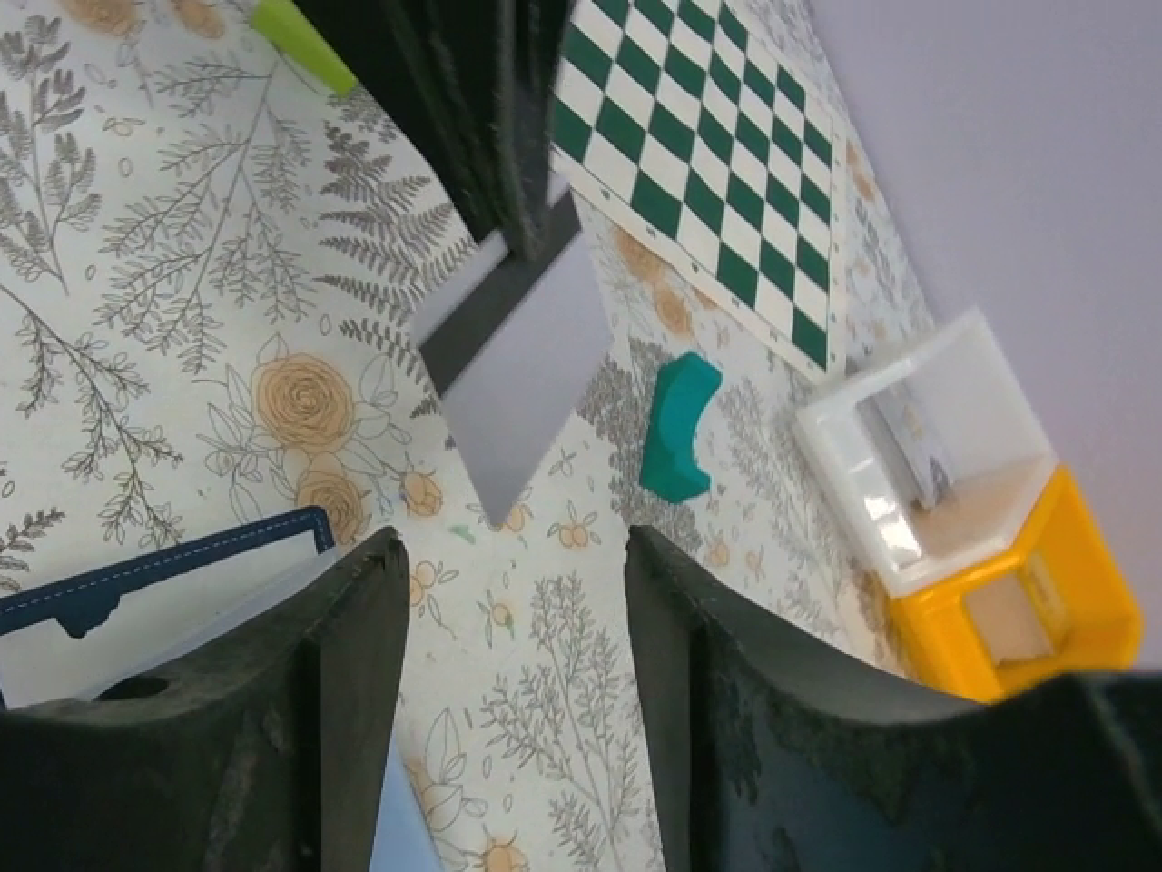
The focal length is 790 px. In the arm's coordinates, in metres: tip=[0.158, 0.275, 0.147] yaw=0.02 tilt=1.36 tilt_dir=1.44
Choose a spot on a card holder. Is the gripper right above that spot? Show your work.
Card holder: at (66, 636)
Spot straight below the gripper: (266, 654)
Offset right in the picture ≈ -0.060 m
Offset up in the picture ≈ -0.004 m
Picture right, in the arm's axes = (cos(yaw), sin(yaw)) = (cos(0.02), sin(0.02)) = (1.000, 0.020)
Picture up, in the arm's axes = (-sin(yaw), cos(yaw)) = (-0.020, 1.000)
Move = offset right × picture right + offset up × picture up = -0.060 × (1.000, 0.020) + (-0.004) × (-0.020, 1.000) = (-0.060, -0.005) m
Goal = tip + move = (0.158, 0.275) + (-0.060, -0.005) = (0.098, 0.270) m
Distance to move = √((-0.060)² + (-0.005)²) = 0.060 m
Lined up (within 0.02 m)? 0.060 ≥ 0.02, so no
